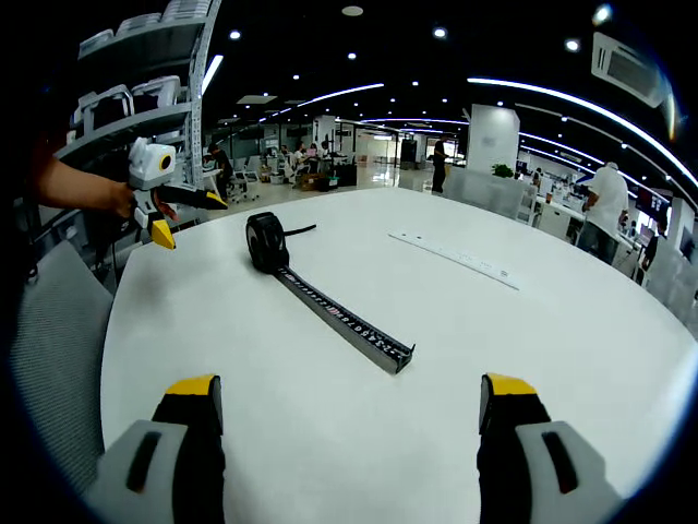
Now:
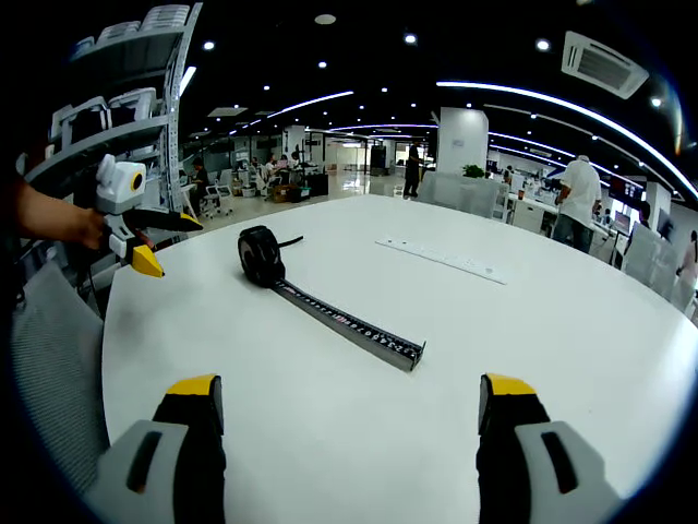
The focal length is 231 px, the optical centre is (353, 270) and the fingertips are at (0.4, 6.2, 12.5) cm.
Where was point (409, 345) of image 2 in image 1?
[398, 346]
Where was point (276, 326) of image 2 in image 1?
[270, 313]
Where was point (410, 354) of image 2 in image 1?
[397, 355]
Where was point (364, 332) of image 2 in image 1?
[355, 327]
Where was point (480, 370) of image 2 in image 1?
[480, 371]
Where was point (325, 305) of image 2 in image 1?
[321, 295]
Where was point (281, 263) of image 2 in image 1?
[286, 250]
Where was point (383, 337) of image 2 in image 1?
[372, 335]
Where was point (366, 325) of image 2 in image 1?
[358, 320]
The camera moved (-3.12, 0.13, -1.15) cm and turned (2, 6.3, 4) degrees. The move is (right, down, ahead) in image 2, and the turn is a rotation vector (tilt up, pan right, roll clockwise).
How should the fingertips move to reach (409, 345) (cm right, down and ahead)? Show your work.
Same point in image 1: (398, 346)
Lens distortion: small
With the camera's turn undone = (398, 346) rotated by (-2, -6.3, -4) degrees = (378, 351)
Parallax in x = 378 - 409 = -31 px
Pixels from centre = 378 - 353 = 25 px
Depth = (focal length * move right - pixels from centre * move ahead) / parallax = (231 * (-3.12) - 25 * (-1.15)) / (-31) = (-720.72 - (-28.75)) / (-31) = -691.97 / (-31) = 22.3 cm
Right of the camera ~ 5.8 cm
Down from the camera ~ 7.7 cm
Offset = (right, down, depth) - fingertips = (5.8, 7.7, 22.3) - (0.4, 6.2, 12.5) = (5.4, 1.5, 9.8) cm
Is that point where the fingertips would close? no
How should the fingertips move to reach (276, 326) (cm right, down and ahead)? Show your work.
Same point in image 1: (270, 313)
Lens distortion: small
With the camera's turn undone = (270, 313) rotated by (-2, -6.3, -4) degrees = (243, 331)
Parallax in x = 243 - 276 = -33 px
Pixels from centre = 243 - 353 = -110 px
Depth = (focal length * move right - pixels from centre * move ahead) / parallax = (231 * (-3.12) - (-110) * (-1.15)) / (-33) = (-720.72 - 126.5) / (-33) = -847.22 / (-33) = 25.7 cm
Right of the camera ~ -9.1 cm
Down from the camera ~ 6.7 cm
Offset = (right, down, depth) - fingertips = (-9.1, 6.7, 25.7) - (0.4, 6.2, 12.5) = (-9.5, 0.5, 13.2) cm
Is that point where the fingertips would close? no
